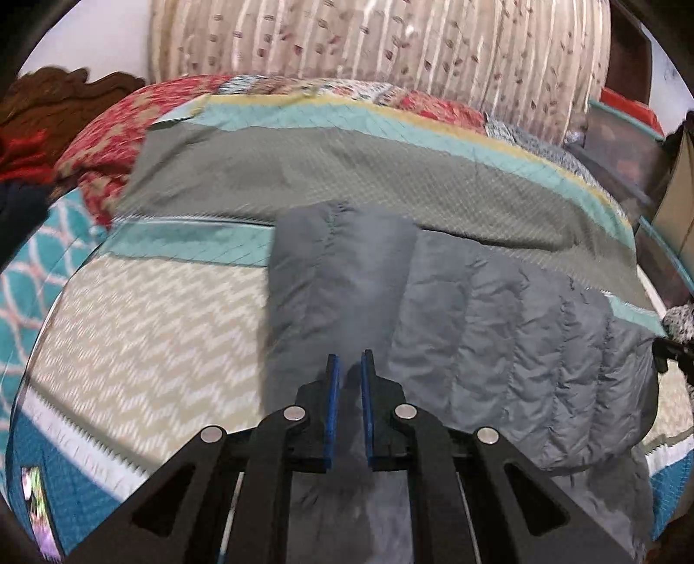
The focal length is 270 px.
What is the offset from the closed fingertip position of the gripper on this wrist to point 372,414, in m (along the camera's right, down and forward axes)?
(0.008, 0.004, -0.051)

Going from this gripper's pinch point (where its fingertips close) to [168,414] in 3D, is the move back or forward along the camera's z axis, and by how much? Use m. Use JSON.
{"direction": "forward", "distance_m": 0.069}

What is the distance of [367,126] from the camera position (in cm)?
44.4

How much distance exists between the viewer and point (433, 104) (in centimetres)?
55.1

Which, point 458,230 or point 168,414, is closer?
point 168,414

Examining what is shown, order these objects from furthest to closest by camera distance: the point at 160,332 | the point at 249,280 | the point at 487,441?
the point at 249,280
the point at 160,332
the point at 487,441

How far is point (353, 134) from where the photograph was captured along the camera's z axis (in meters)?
0.435

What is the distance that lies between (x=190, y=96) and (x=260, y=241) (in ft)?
1.453

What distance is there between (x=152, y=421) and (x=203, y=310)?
15.1 cm

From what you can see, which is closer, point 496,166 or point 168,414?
point 168,414

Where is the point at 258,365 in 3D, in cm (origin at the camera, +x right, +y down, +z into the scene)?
(-9.0, 7.2, 25.2)

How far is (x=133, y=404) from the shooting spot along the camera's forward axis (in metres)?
0.197

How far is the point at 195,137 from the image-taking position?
1.355 ft

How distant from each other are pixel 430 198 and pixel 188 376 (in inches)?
17.58

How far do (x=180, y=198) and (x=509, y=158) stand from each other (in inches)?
26.08

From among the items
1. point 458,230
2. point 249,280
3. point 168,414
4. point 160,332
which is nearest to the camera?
point 168,414

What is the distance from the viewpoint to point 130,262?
34.7 cm

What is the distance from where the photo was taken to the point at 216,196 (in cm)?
39.8

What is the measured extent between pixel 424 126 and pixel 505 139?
0.244 m

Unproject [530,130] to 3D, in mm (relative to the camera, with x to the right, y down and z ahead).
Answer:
(916, -820, 919)

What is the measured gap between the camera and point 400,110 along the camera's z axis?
18.34 inches

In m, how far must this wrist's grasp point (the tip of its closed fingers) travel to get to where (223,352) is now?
0.186

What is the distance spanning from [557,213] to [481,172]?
212mm

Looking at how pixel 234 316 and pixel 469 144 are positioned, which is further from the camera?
pixel 469 144

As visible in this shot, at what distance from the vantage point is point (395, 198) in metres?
0.425

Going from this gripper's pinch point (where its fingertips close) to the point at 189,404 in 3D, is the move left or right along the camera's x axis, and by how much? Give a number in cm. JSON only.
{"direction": "left", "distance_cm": 15.5}

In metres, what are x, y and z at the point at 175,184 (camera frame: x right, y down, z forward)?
(-0.322, -0.205, 0.394)
